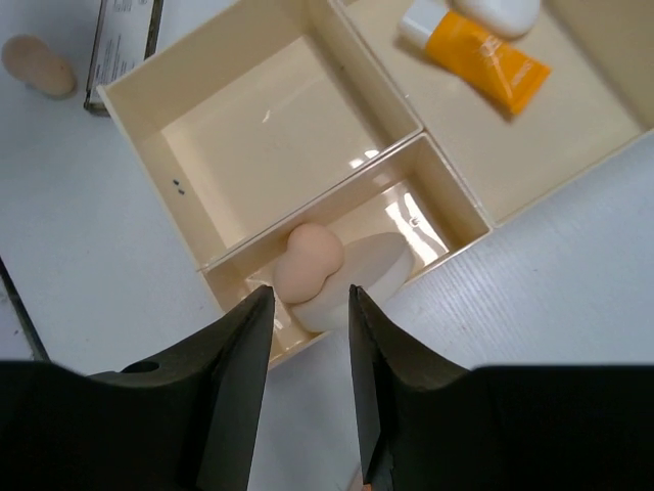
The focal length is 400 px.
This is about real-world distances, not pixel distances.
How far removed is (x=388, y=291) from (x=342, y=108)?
169 millimetres

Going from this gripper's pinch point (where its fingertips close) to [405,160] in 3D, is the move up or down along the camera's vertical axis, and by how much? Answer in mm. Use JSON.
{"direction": "up", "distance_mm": 77}

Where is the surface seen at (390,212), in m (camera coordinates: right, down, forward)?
(0.049, -0.030, 0.309)

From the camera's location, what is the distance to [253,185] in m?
0.33

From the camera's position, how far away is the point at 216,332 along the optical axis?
9.9cm

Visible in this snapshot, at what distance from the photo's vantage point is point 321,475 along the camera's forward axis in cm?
29.6

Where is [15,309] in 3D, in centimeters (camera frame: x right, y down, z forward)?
(-26.7, 4.9, 33.9)

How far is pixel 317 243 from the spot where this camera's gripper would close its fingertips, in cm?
11.4

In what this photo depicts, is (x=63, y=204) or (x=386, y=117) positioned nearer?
(x=386, y=117)

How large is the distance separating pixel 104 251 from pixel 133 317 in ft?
0.21

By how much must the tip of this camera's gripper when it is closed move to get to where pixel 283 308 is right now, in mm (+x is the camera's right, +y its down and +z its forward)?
(-27, 27, 161)

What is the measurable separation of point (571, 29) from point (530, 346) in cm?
24.4

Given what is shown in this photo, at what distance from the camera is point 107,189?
344 mm

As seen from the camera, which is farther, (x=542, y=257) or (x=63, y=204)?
(x=63, y=204)

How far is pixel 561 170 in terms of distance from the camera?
298 millimetres

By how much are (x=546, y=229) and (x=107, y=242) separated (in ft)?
1.16

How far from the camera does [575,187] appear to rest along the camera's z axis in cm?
29.9

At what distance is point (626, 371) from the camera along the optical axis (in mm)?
34

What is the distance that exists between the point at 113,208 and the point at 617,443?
37.6cm

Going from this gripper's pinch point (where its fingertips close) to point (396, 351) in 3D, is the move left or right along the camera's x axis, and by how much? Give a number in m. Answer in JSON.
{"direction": "right", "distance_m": 0.021}

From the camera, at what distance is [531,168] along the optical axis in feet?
0.99

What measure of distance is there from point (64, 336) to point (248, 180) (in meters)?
0.20

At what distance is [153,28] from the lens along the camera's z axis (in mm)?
350

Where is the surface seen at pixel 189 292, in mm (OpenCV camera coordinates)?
(-112, 33, 325)

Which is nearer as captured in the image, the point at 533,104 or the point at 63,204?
the point at 533,104
